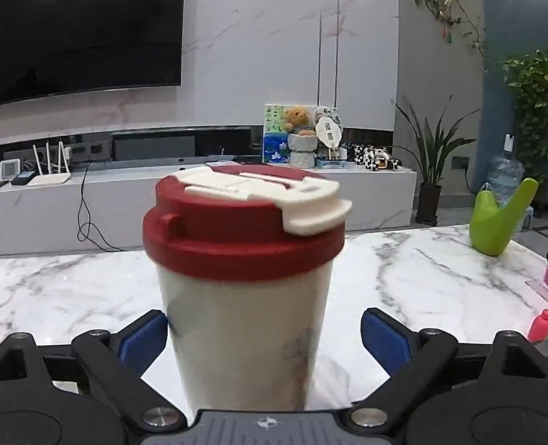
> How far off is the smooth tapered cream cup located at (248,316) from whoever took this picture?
roughly 0.11 m
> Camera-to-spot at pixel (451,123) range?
roughly 2.04 m
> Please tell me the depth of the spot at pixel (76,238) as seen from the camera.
roughly 1.40 m
